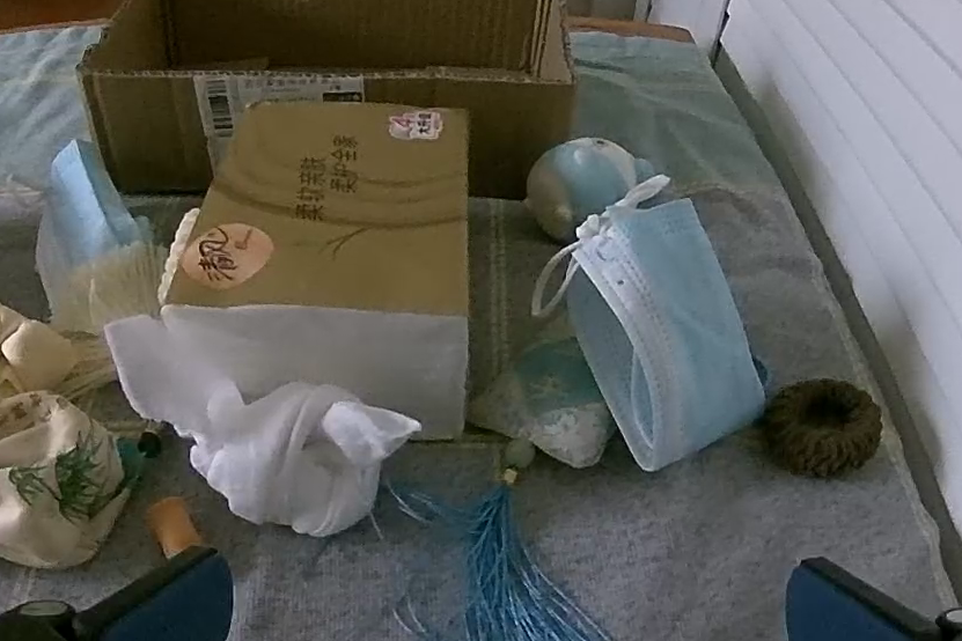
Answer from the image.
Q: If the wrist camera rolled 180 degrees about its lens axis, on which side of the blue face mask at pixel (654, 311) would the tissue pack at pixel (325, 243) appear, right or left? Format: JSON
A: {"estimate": "right"}
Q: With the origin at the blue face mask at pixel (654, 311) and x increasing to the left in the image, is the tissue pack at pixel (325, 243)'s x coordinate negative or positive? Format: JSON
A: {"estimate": "positive"}
